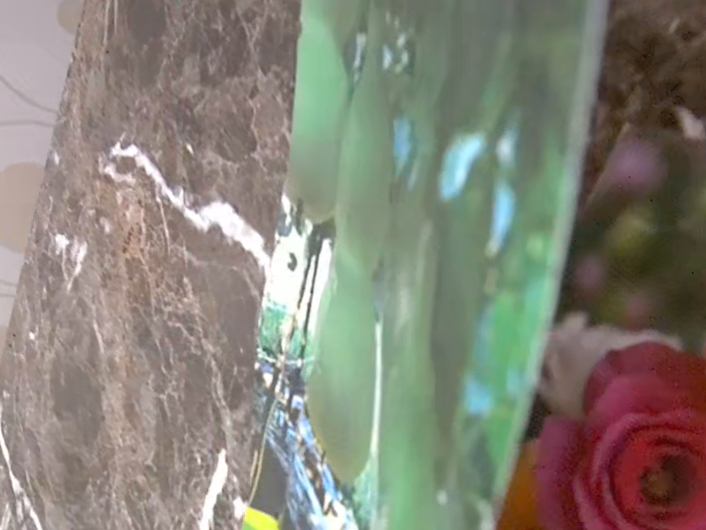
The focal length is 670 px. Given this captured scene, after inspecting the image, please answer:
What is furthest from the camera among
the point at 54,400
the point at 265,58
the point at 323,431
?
the point at 54,400

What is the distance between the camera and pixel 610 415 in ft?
0.313

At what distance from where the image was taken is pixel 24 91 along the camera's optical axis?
403 mm

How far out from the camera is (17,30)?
0.388 m

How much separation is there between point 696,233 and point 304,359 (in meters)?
0.090

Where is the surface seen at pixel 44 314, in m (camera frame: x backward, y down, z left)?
(-0.327, 0.024, 0.147)

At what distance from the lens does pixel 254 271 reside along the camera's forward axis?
186 millimetres

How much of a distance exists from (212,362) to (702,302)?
14.0 cm

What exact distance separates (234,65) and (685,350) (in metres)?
0.157

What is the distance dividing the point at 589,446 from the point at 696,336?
2.1cm

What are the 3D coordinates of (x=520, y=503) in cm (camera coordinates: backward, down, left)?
(-10.2, 3.6, -2.7)

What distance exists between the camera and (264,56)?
19.6 centimetres

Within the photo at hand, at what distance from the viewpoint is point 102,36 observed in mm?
302

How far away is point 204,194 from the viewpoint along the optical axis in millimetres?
214

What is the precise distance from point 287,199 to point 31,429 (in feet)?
0.757

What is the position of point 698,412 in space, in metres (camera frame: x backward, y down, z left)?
(-0.087, 0.019, -0.047)

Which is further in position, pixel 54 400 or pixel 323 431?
pixel 54 400

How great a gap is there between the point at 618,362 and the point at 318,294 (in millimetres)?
74

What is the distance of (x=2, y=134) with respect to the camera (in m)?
0.408

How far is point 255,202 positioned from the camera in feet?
0.622

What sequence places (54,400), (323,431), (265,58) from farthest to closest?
(54,400), (265,58), (323,431)
